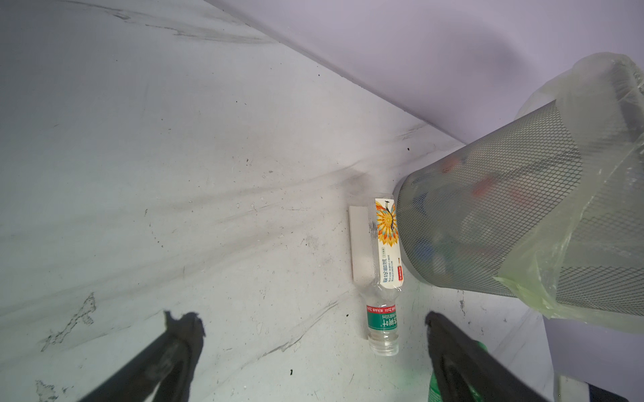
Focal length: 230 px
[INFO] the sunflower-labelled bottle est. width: 0.07 m
